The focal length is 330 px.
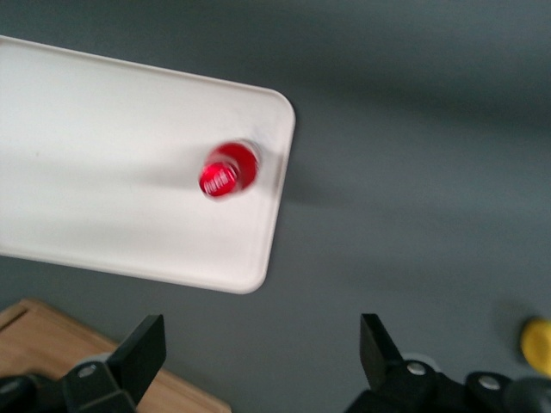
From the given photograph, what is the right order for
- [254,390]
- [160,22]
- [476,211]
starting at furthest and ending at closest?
[254,390], [476,211], [160,22]

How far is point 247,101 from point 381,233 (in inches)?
9.66

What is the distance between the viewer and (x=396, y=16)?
0.388 m

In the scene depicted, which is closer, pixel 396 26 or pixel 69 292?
pixel 396 26

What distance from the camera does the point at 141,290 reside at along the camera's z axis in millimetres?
454

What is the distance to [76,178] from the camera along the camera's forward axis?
416 millimetres

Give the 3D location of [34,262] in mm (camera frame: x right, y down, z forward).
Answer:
(-327, 75, 439)

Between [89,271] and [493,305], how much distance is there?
57.3 cm

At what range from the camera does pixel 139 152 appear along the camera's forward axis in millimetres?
411

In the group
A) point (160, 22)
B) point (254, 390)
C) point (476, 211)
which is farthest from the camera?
point (254, 390)

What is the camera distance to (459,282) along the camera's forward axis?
47.0cm

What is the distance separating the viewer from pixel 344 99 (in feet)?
1.334

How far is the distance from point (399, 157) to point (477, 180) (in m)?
0.112

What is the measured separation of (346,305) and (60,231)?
39.9 cm

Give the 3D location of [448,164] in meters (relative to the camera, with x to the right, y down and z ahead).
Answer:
(0.220, -0.055, 0.430)

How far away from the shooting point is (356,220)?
1.452ft

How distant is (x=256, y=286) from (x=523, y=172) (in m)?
0.387

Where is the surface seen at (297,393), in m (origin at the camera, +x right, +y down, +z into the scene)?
(0.027, 0.284, 0.501)

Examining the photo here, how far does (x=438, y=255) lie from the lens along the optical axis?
459mm

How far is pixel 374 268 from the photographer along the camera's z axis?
18.08 inches

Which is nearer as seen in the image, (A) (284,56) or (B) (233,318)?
(A) (284,56)

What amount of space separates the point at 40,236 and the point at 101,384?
1.419 feet

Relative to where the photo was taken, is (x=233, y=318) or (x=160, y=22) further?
(x=233, y=318)
